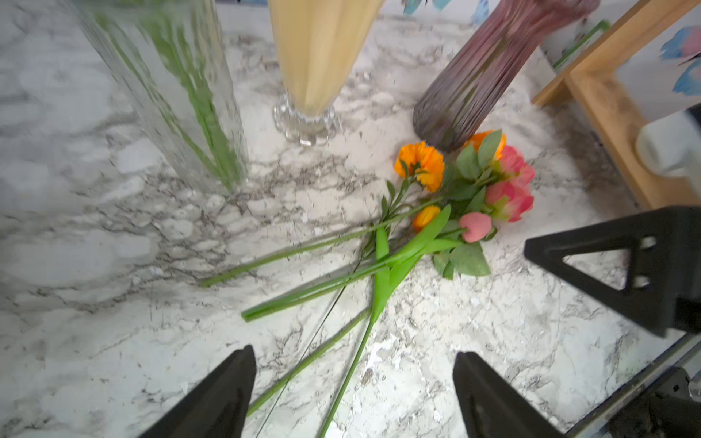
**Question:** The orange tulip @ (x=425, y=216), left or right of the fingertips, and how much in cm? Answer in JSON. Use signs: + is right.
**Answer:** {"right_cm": 10.0}

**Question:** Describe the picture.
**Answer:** Orange and pink flowers with green stems lie on a marbled surface near three vases, with black gripper parts at the edges.

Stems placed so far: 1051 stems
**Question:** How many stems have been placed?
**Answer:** 1051 stems

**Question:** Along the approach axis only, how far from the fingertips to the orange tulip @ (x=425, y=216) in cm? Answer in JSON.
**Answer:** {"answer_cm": 24.5}

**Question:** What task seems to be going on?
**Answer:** Arranging flowers in vases

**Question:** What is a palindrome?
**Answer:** It is a word or phrase that reads the same forwards and backwards.

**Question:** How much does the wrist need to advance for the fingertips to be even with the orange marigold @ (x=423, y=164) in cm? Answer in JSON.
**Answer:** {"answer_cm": 28.6}

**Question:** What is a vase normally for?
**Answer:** It is used to hold and display flowers, often in water.

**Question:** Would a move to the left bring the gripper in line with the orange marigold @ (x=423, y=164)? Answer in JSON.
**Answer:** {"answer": false}

